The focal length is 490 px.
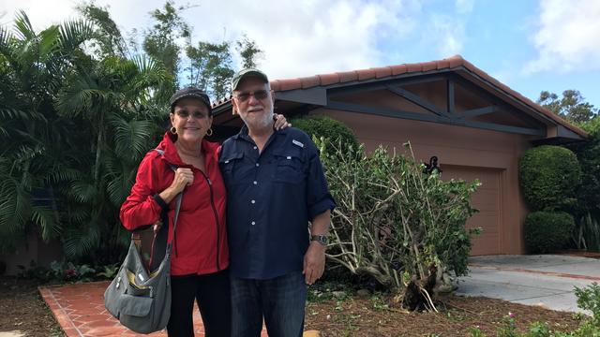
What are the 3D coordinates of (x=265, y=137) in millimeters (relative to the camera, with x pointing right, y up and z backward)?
(-172, 158, -2455)

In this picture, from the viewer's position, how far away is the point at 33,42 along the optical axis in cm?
679

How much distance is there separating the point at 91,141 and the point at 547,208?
9.61m

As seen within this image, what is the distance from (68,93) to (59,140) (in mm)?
908

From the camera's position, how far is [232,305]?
2.37 meters

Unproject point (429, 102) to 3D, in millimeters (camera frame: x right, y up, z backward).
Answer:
(2759, 1405, -10352)

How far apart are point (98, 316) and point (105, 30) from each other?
18740 mm

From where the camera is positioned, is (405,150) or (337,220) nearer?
(337,220)

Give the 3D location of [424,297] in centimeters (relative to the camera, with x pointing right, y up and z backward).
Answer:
(121, -125, -473)

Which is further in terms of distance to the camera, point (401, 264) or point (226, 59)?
point (226, 59)

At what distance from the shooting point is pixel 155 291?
218cm

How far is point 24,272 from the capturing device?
7.55m

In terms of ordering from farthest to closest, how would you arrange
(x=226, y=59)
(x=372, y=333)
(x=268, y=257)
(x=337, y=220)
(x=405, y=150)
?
(x=226, y=59)
(x=405, y=150)
(x=337, y=220)
(x=372, y=333)
(x=268, y=257)

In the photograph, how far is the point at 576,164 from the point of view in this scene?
432 inches

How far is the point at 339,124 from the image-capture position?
299 inches

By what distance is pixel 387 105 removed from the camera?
979 centimetres

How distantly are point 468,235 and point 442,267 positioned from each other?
84cm

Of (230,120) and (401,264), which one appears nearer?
(401,264)

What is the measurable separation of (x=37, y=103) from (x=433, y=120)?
22.7 ft

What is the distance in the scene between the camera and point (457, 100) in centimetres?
1120

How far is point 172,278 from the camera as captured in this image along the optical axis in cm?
232

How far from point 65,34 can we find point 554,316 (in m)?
7.21

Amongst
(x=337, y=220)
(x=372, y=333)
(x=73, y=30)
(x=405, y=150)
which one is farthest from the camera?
(x=405, y=150)
